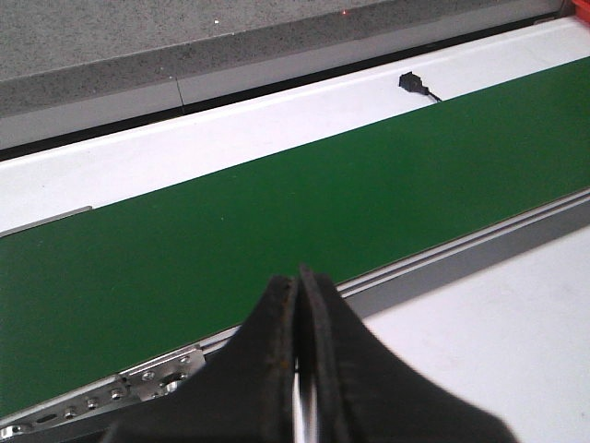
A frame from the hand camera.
does the surface at (163, 281) exceed 630 mm in distance from the camera
(yes/no) no
Is distance camera to the surface at (364, 401) smaller than 110 mm? (yes/no) yes
By how much does the camera's distance to the surface at (177, 189) exceed its distance to the surface at (38, 363)? 96 mm
More than 810 mm between the camera and the surface at (458, 311)? (yes/no) no
Would you say the surface at (176, 77) lies more than 360 mm from where the camera is? (yes/no) yes
